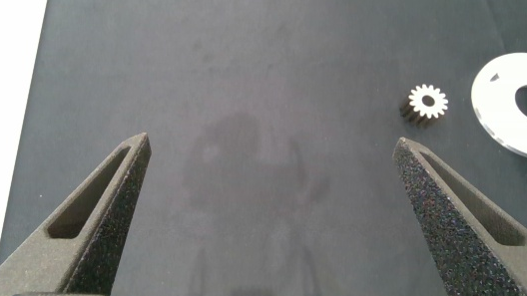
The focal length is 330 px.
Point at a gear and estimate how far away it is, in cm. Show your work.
Location: (423, 107)
Edge pixels: (413, 123), (437, 88)
Apparent size = sqrt((437 - 413)^2 + (123 - 88)^2) = 42 px
Physical size: about 4.6 cm
Depth = focal length * physical size / apparent size = 330 * 4.6 / 42 = 36.1 cm
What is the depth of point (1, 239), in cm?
33.6
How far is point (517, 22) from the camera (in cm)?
42.8
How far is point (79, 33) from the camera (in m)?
0.426
